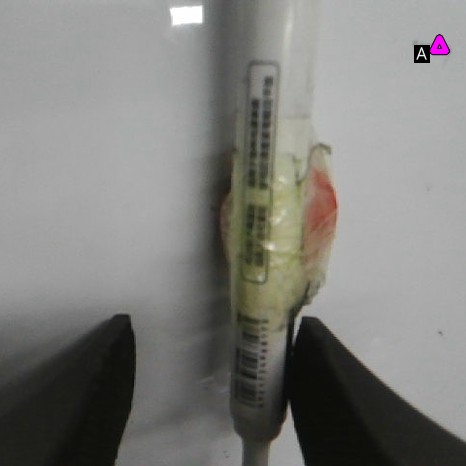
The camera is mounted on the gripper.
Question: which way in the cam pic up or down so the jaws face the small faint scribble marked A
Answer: up

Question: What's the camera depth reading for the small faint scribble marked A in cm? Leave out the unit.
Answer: 11.6

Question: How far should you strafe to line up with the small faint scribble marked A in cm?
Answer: right: 5.4

